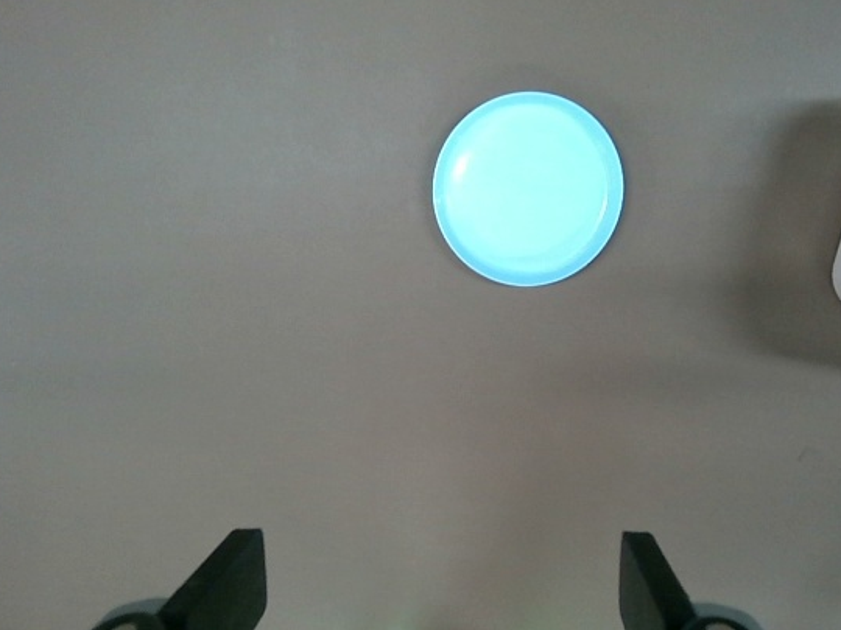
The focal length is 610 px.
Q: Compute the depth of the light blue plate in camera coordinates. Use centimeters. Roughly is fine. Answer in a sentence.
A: The depth is 59 cm.
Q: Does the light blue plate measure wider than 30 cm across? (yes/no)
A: No
